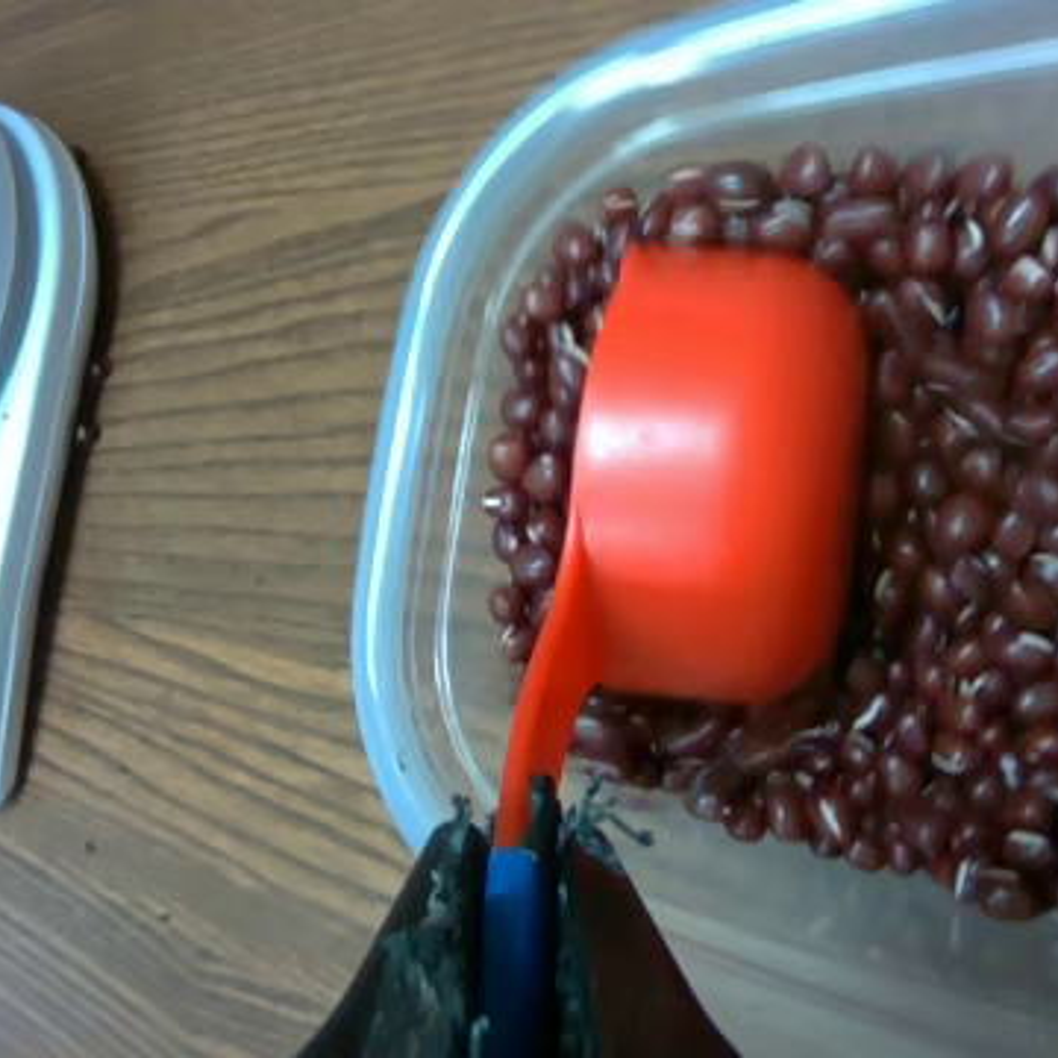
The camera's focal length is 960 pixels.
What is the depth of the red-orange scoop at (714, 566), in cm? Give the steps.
Real size ≈ 3.5 cm
Edges: (568, 535), (844, 594)
Apparent size = √((844 - 568)² + (594 - 535)²) = 282 px
Depth = focal length · real size / apparent size = 960 · 3.5 / 282 = 11.9 cm
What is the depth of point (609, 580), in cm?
11.1
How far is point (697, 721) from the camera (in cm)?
13.7
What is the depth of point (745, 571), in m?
0.108
